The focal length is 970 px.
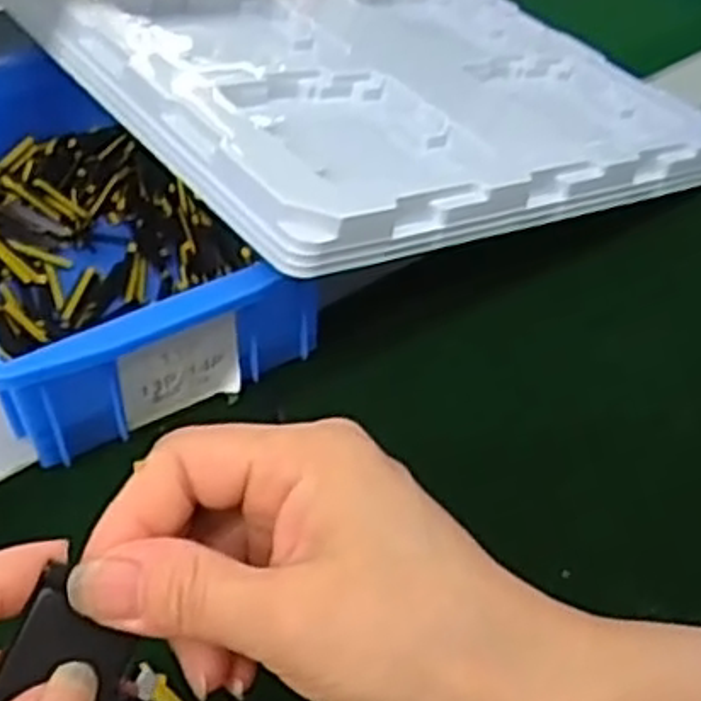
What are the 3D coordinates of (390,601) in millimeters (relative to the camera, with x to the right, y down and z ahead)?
(9, 56, 215)

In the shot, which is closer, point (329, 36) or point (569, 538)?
point (569, 538)

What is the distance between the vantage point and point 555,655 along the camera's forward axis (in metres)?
0.222

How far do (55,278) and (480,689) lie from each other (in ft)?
0.965

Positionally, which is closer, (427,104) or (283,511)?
(283,511)

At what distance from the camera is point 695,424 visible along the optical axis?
0.388m

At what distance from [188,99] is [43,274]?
116mm

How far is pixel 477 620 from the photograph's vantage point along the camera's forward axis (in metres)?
0.221

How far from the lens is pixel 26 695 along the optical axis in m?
0.219

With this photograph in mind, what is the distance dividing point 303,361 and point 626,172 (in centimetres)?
17.5

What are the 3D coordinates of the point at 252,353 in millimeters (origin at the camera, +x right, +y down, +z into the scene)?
(-39, 1, 388)

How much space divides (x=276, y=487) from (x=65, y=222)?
0.269 metres

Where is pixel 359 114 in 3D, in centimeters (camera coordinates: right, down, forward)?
(0.4, -10.5, 43.1)

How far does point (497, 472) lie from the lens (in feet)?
1.260

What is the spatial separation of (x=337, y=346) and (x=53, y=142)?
0.190 m

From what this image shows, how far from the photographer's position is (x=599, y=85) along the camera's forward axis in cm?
53.1

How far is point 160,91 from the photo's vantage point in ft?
1.248

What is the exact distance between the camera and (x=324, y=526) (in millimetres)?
224

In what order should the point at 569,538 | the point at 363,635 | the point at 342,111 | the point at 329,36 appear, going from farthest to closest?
the point at 329,36 → the point at 342,111 → the point at 569,538 → the point at 363,635

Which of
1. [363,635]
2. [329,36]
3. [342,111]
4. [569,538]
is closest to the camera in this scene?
[363,635]

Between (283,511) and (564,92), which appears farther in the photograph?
(564,92)

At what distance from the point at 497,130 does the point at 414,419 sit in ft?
0.456

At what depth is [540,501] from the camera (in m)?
0.372
